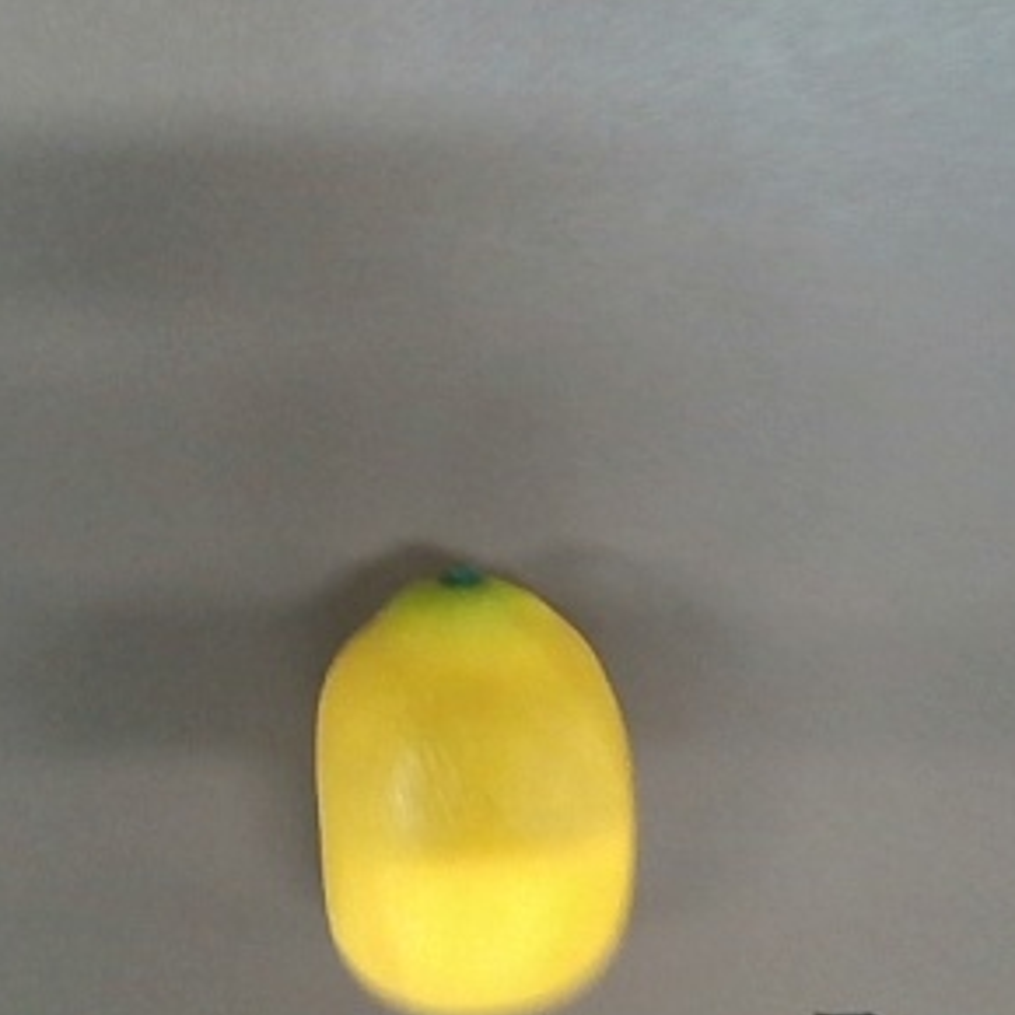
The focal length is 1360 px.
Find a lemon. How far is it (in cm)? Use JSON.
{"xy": [474, 768], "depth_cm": 23.4}
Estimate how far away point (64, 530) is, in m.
0.281
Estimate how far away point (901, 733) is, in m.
0.290
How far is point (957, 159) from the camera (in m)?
0.253
